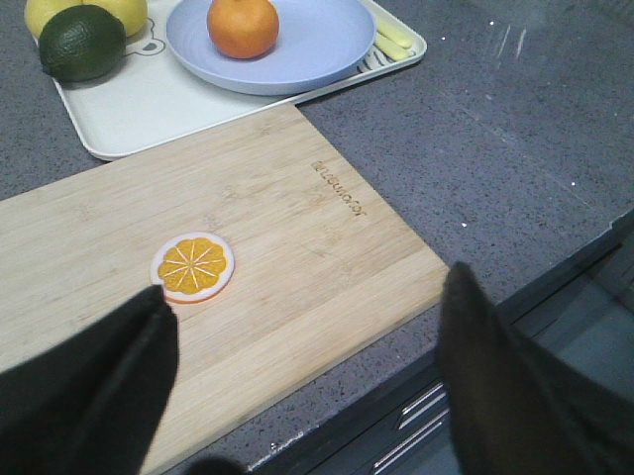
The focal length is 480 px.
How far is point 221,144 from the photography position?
0.426 m

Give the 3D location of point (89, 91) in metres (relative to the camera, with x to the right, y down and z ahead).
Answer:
(-0.226, -0.123, 0.484)

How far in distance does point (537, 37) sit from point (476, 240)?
1.117 ft

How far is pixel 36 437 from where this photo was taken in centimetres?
6.7

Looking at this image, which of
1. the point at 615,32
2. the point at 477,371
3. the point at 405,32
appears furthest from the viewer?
the point at 615,32

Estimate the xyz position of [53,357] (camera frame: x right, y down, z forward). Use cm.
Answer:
(-4.2, 2.3, 7.8)

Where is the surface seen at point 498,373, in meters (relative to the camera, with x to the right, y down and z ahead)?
(0.033, 0.029, 0.089)

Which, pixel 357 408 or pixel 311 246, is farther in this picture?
pixel 311 246

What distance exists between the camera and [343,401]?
30.1 centimetres

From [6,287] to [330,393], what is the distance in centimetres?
22.4

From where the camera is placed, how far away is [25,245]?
1.137ft

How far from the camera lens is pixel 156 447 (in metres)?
0.269

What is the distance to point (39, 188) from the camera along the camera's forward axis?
14.98 inches

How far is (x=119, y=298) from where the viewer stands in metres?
0.324

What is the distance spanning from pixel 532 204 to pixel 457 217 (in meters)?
0.068

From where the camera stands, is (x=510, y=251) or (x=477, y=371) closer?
(x=477, y=371)

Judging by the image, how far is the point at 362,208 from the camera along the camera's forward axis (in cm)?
38.4

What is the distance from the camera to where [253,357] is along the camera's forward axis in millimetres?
303

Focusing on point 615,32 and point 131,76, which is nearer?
point 131,76

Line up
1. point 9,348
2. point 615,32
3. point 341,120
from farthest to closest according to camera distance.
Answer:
point 615,32, point 341,120, point 9,348

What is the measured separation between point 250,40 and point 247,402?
1.161ft

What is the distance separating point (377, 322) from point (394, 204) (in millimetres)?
119

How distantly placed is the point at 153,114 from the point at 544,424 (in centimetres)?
45.4
